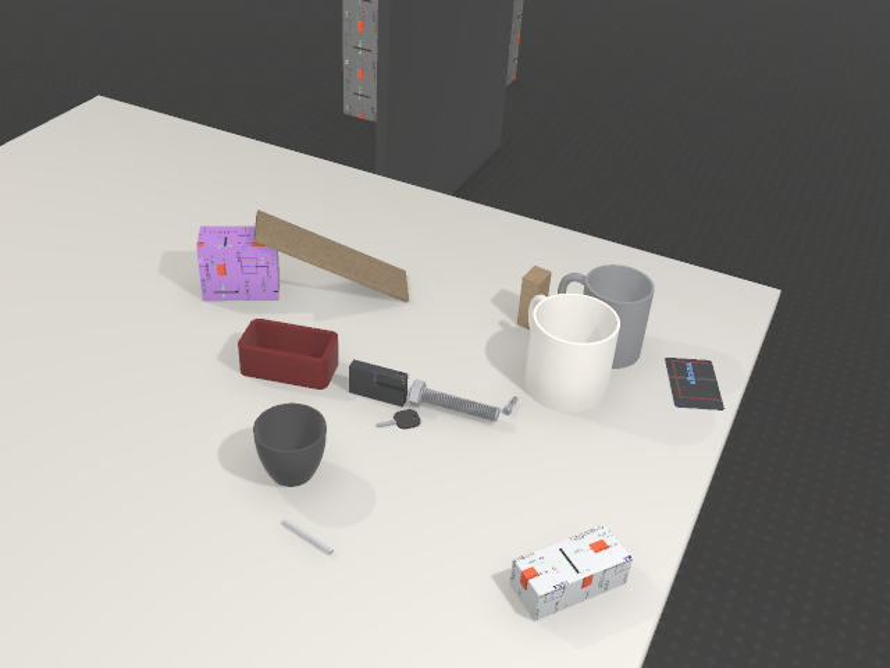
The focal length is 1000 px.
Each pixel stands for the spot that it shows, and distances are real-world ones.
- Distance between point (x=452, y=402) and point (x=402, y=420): 5.5 cm
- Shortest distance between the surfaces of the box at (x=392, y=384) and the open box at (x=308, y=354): 2.6 cm
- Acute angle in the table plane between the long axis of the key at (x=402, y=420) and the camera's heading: 67°
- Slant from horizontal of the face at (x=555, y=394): 90°
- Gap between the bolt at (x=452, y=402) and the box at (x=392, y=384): 0.5 cm
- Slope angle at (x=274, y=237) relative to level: 26°
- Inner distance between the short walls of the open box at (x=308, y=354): 8.8 cm
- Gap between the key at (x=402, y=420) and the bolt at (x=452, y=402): 0.6 cm
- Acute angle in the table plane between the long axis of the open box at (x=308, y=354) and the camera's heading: 80°
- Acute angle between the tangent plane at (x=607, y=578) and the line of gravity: 0°
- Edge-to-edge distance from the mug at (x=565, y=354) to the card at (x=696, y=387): 7.2 cm
